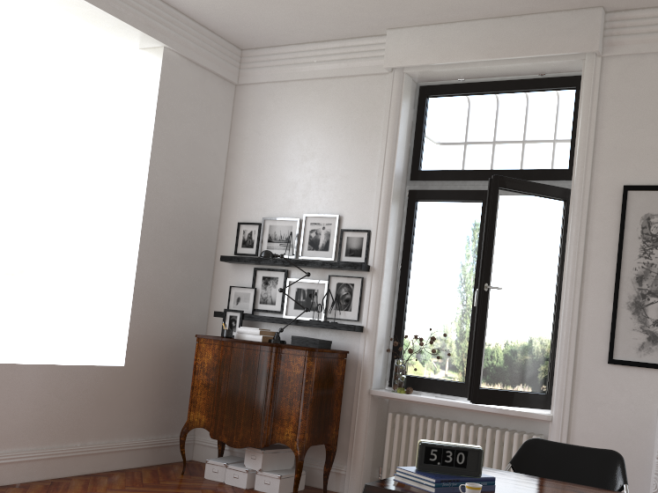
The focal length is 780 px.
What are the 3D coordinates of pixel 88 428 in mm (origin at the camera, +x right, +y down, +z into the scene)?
(-1940, 1470, 6317)

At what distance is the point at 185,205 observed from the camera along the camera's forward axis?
7.23m

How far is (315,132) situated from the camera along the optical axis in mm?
7226

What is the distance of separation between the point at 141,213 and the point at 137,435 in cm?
192

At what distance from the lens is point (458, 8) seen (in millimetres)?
6242

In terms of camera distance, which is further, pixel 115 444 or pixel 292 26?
pixel 292 26

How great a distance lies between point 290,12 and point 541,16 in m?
2.08

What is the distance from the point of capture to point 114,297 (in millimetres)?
6805

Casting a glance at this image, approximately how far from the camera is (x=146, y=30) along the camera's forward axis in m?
6.69

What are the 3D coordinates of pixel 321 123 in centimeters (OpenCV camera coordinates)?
(-7, -112, 721)

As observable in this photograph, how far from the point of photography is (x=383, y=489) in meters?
3.06

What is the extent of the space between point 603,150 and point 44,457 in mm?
4823

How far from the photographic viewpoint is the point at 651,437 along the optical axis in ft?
17.6

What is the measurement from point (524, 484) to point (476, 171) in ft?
11.9

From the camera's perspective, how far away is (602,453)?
4180 mm

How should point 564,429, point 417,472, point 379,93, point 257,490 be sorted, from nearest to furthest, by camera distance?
point 417,472 < point 564,429 < point 257,490 < point 379,93

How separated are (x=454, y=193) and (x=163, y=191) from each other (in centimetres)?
254

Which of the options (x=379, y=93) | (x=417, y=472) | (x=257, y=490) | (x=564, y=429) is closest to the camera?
(x=417, y=472)

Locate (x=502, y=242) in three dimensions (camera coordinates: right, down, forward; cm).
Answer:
(133, -3, 596)

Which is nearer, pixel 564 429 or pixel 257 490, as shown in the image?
pixel 564 429

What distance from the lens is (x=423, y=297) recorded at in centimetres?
674

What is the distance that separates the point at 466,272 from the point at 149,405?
3.01 m

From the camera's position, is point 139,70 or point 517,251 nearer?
point 517,251
